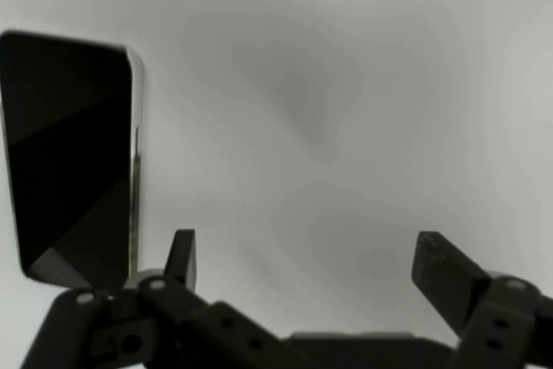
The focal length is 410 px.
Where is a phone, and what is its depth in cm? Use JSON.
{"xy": [69, 79], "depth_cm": 20.8}
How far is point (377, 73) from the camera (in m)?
0.189
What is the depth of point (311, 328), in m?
0.255
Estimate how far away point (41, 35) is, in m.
0.202
